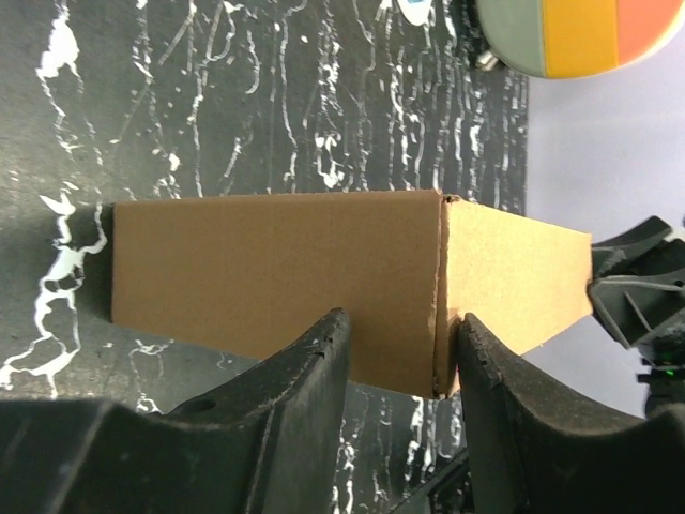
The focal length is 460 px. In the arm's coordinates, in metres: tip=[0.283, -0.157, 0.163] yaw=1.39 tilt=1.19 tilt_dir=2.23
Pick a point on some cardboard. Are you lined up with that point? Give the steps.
Cardboard: pixel (239, 265)
Where the gripper would land if lowered vertically: (123, 277)
Error right in the picture ~ -0.010 m, ignoring height (the point only appears right of the landing spot because of the viewpoint)
Error up in the picture ~ 0.014 m
Picture right, in the arm's axes = (cos(yaw), sin(yaw)) = (cos(1.39), sin(1.39)) = (0.180, 0.984)
Picture up, in the arm's axes = (-sin(yaw), cos(yaw)) = (-0.984, 0.180)
Move = error right * picture right + error up * picture up = -0.010 * (0.180, 0.984) + 0.014 * (-0.984, 0.180) = (-0.016, -0.007) m
Target = tip + move = (0.283, -0.157) + (-0.016, -0.007) = (0.267, -0.164) m
Length of the move = sqrt((-0.016)**2 + (-0.007)**2) = 0.017 m
Lined up (within 0.02 m)? 0.017 < 0.02, so yes
